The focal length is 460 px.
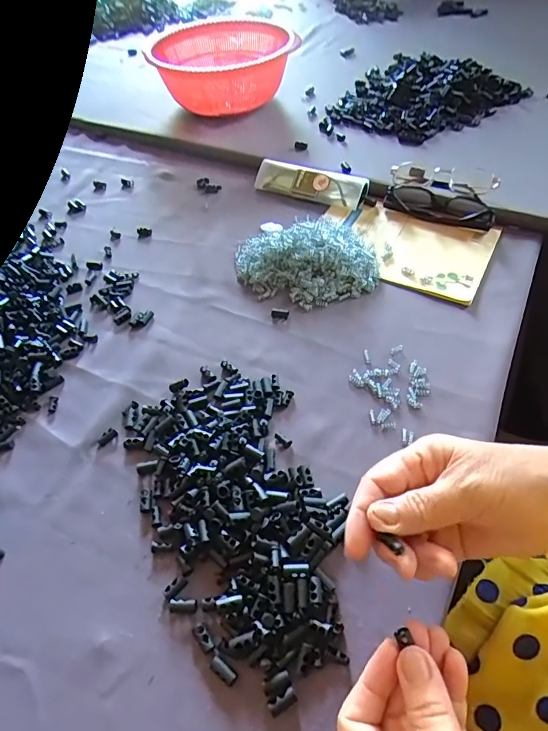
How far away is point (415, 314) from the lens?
483 millimetres

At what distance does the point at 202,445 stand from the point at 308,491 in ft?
0.31

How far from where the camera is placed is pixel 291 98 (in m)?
0.79

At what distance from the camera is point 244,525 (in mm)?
337

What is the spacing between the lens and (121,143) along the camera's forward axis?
762 millimetres

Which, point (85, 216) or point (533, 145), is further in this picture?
point (533, 145)

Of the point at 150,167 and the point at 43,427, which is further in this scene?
the point at 150,167

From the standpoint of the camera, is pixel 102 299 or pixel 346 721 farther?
pixel 102 299

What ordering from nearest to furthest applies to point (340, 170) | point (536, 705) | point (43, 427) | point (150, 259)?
point (536, 705)
point (43, 427)
point (150, 259)
point (340, 170)

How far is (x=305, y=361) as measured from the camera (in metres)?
0.45

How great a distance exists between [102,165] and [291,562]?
682mm

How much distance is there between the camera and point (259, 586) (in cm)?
31.4

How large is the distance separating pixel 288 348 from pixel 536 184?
55.8cm

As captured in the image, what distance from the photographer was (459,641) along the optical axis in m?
0.35

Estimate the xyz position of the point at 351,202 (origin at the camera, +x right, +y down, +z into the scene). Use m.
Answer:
(0.102, -0.215, 0.600)

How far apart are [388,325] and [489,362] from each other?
0.10m

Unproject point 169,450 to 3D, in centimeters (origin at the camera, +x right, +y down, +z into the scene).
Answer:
(-8.9, 7.2, 38.5)

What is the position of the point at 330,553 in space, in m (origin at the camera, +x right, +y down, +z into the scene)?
(0.041, 0.137, 0.333)

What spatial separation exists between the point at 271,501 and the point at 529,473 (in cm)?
17.8

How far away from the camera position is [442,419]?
1.318 ft

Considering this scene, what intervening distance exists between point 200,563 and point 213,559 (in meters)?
0.01

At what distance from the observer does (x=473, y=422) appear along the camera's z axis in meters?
0.40

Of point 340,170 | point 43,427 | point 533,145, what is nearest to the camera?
point 43,427
